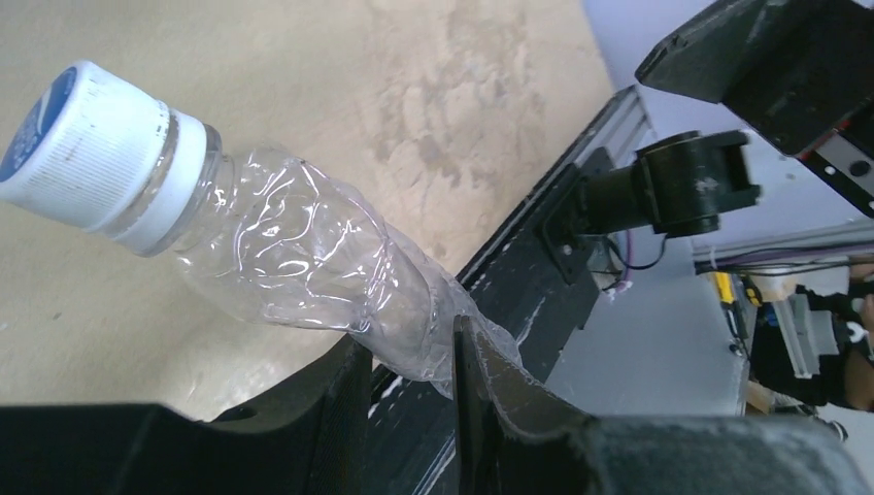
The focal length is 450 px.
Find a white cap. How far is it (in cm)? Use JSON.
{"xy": [86, 152], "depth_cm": 8.2}
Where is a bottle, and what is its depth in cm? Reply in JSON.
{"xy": [287, 250], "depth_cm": 12.2}
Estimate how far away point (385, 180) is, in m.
0.299
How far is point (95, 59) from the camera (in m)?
0.193
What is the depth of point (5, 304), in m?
0.161
